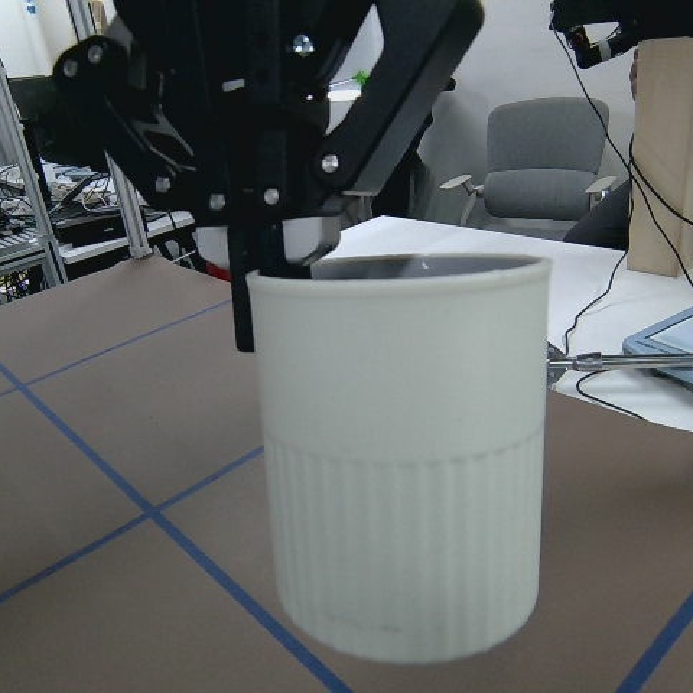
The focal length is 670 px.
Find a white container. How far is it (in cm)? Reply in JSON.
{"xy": [402, 364], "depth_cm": 15.5}
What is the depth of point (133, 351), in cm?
97.9
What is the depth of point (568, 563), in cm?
50.3
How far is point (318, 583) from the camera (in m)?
0.181
